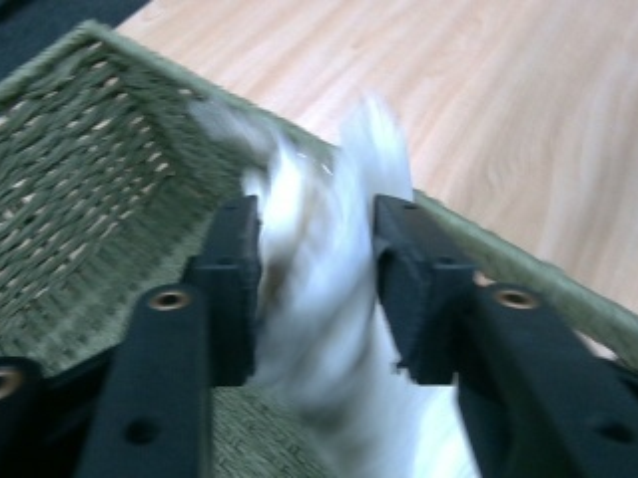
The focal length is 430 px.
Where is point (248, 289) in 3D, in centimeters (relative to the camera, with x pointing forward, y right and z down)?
(7.7, -1.3, 0.9)

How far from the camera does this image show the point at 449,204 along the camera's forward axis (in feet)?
0.895

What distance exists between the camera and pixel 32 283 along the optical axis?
225 millimetres

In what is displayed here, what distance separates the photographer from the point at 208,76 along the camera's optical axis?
1.069 ft

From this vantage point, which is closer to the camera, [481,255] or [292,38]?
[481,255]

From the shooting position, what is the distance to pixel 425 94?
315mm

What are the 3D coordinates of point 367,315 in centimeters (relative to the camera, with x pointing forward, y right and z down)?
(10.2, 1.1, 1.8)

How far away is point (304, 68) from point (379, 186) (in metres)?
0.244

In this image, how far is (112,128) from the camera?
21.4cm

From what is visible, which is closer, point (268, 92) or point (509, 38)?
point (268, 92)

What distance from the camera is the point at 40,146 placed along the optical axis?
18.6cm

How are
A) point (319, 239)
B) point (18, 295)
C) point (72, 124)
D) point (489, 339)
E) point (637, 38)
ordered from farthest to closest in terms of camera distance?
point (637, 38) → point (18, 295) → point (72, 124) → point (319, 239) → point (489, 339)

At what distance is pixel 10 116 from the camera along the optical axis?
16.9 cm

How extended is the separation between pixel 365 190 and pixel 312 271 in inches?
1.07

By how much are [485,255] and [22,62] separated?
1578 mm

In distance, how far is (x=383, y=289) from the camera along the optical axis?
0.315 feet

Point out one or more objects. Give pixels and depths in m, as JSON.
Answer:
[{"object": "blurred cloth", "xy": [321, 299], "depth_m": 0.097}]
